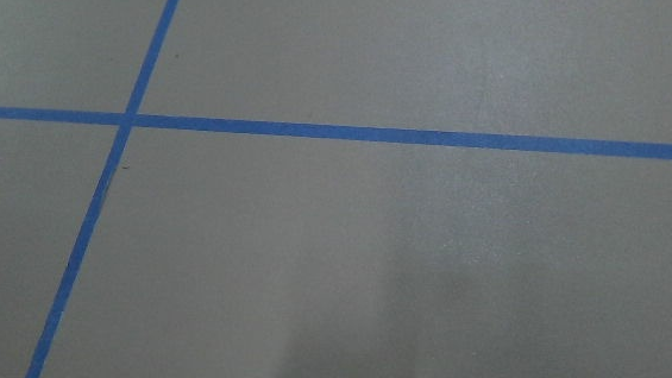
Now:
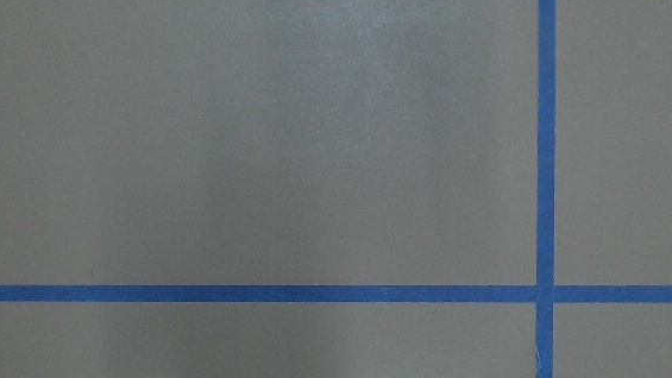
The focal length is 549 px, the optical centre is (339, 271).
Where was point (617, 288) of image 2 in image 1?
out of view
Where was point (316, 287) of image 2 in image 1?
[518, 140]
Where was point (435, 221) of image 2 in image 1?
[643, 93]
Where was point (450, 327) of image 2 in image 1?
[658, 185]
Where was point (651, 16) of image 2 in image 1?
out of view
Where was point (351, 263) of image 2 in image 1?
[554, 122]
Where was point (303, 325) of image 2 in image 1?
[501, 172]
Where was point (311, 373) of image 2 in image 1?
[504, 216]
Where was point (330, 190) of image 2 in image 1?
[538, 64]
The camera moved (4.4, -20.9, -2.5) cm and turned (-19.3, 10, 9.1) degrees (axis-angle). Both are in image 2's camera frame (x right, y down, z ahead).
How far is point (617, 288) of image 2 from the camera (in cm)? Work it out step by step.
In image 1: out of view, so can't triangulate
Estimated depth ~ 31.9 cm
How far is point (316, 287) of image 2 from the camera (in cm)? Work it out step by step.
In image 1: (518, 140)
Lens distortion: small
With the camera's turn undone = (518, 140) rotated by (19.3, -10, -9.1) degrees = (395, -95)
Parallax in y = -95 - 287 = -382 px
Pixels from centre = -95 - 271 = -366 px
Depth = (focal length * move down - pixels from centre * move ahead) / parallax = (549 * (-20.9) - (-366) * (-2.5)) / (-382) = (-11474.1 - 915) / (-382) = -12389.1 / (-382) = 32.4 cm
